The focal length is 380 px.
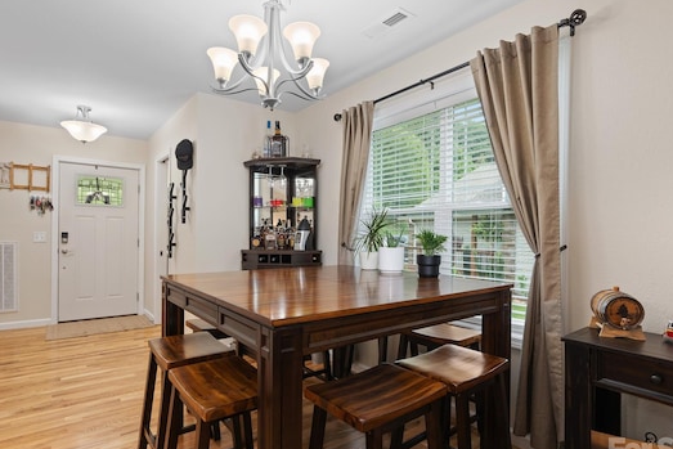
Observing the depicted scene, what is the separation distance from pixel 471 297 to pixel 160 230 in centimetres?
423

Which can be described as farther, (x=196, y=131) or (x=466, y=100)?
(x=196, y=131)

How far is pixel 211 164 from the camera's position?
359 centimetres

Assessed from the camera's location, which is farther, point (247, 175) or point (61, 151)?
point (61, 151)

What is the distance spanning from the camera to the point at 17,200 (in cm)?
451

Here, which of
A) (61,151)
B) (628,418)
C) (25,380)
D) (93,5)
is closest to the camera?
(628,418)

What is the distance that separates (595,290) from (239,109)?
10.7ft

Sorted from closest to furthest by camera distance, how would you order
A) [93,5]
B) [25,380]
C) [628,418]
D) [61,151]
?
[628,418] → [93,5] → [25,380] → [61,151]

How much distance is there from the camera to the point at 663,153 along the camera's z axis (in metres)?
1.69

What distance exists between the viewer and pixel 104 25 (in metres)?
2.43

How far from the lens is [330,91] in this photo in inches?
142

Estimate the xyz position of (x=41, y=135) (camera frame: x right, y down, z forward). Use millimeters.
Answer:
(-3628, -1086, 4664)

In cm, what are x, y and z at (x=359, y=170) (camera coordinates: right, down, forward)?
(19, -44, 317)

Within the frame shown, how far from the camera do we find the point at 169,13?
2307 mm

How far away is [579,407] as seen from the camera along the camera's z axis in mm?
1481

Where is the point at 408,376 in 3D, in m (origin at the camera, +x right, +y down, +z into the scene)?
(0.27, 0.57, 1.40)

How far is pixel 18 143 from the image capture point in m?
4.53

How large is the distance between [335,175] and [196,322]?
1792 millimetres

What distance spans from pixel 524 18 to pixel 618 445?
217 centimetres

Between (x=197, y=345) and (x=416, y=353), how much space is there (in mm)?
1449

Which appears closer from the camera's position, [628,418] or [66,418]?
[628,418]

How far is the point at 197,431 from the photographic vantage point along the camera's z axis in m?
1.23

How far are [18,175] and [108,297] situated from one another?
1.82 meters
